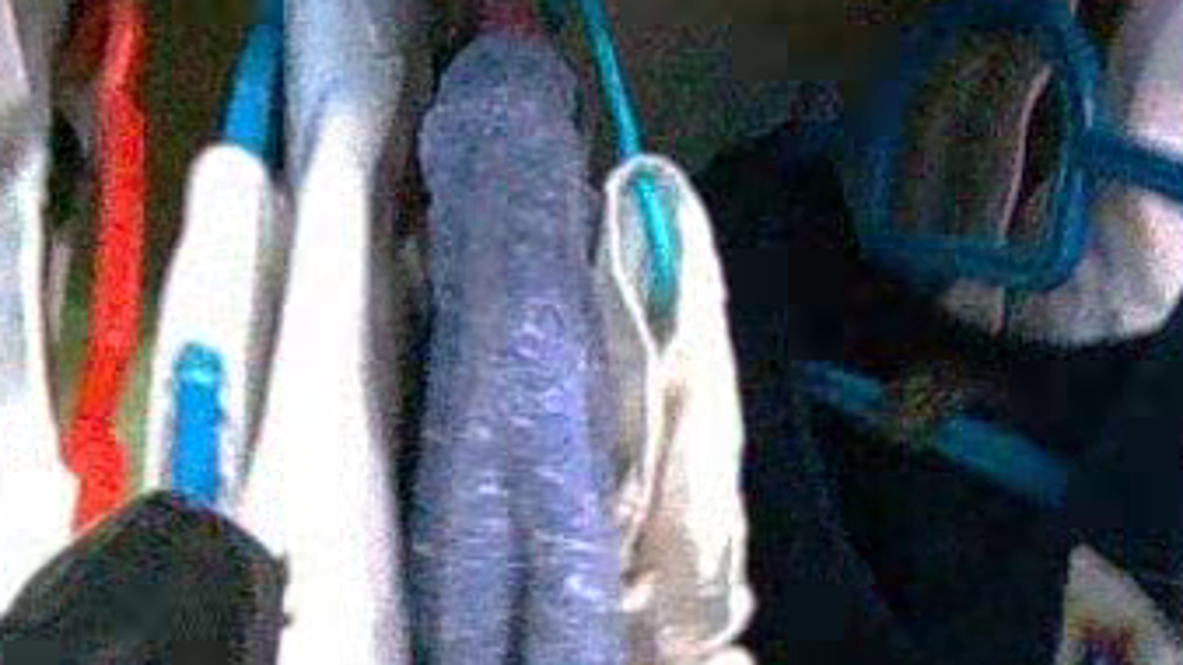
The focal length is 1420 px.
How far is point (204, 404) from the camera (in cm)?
19.8
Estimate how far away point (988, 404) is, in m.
0.33
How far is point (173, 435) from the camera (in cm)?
19.6
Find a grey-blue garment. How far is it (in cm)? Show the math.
Location: (516, 631)
Edges: (406, 603), (620, 606)
Size in pixels = √((620 − 406)² + (606 − 603)²) = 214 px
Real size ≈ 2.8 cm
Depth = focal length × real size / size in pixels = 1420 × 2.8 / 214 = 18.6 cm
